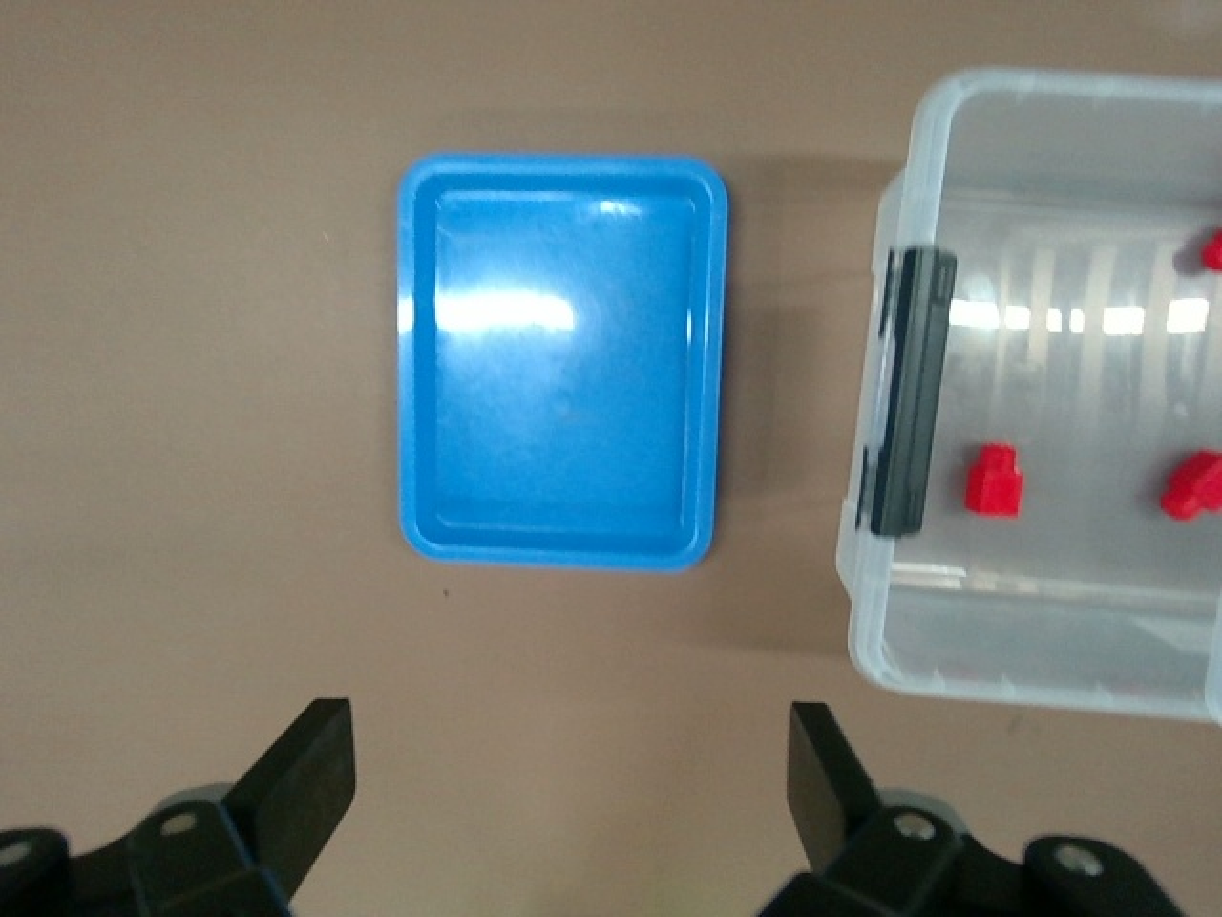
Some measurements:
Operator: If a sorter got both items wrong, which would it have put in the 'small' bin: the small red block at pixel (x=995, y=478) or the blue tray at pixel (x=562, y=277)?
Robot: The blue tray.
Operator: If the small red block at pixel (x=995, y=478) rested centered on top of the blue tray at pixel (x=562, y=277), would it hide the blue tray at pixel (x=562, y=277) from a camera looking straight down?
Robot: No.
